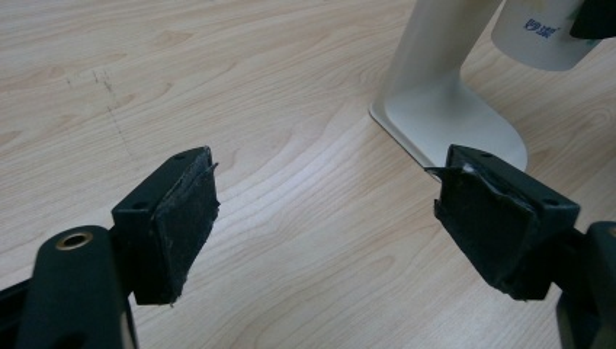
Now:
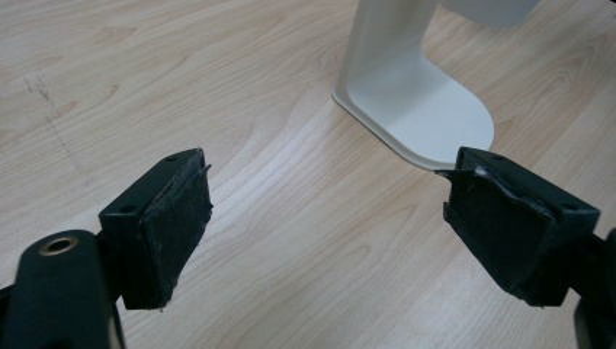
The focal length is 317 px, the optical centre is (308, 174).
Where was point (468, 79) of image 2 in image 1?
[504, 107]
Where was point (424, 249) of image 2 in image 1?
[448, 267]
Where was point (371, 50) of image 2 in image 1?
[411, 71]
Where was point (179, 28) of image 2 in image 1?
[231, 36]
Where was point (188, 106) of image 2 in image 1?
[233, 108]
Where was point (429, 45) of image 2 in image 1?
[467, 72]
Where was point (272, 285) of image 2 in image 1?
[297, 283]
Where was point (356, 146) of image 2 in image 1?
[388, 160]
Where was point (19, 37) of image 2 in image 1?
[92, 34]
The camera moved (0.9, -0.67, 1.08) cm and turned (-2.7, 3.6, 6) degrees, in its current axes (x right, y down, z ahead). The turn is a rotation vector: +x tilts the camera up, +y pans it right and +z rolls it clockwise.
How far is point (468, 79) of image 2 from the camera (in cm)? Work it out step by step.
Match in image 1: (504, 107)
Lens distortion: small
Corrected for the turn = (504, 107) rotated by (2.7, -3.6, -6) degrees = (471, 75)
Disparity in y = 75 - 79 = -4 px, too small to triangulate
Depth ≈ 31.2 cm
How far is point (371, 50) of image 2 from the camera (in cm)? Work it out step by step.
Match in image 1: (411, 71)
Lens distortion: small
Corrected for the turn = (411, 71) rotated by (2.7, -3.6, -6) degrees = (379, 47)
Disparity in x = 379 - 371 = 8 px, too small to triangulate
Depth ≈ 24.5 cm
